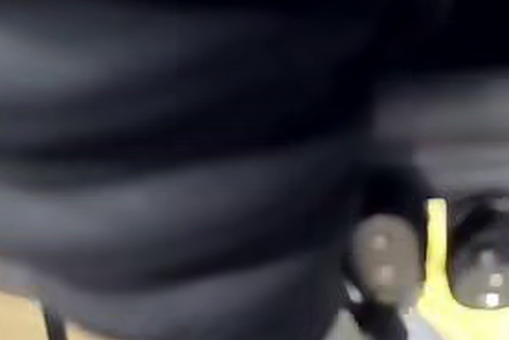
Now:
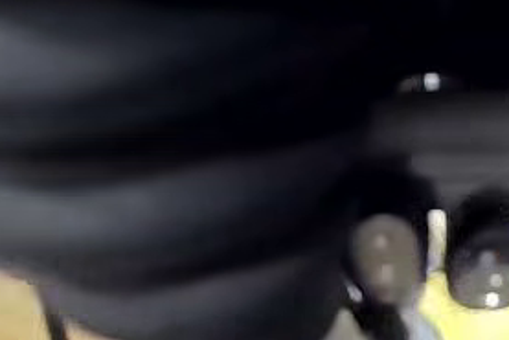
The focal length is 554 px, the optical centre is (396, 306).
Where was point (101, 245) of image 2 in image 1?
on the gripper
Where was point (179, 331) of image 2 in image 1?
on the gripper
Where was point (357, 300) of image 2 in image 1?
on the gripper
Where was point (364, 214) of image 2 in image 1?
on the gripper
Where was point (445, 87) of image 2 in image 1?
on the gripper
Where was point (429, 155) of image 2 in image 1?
on the gripper
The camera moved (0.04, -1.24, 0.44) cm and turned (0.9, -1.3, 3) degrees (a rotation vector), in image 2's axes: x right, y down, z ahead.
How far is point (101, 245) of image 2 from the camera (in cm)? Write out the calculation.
Same point in image 1: it moves with the camera, so can't triangulate
Estimated depth ≈ 5.3 cm
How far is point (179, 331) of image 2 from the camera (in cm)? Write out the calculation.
Same point in image 1: it moves with the camera, so can't triangulate
Estimated depth ≈ 6.3 cm
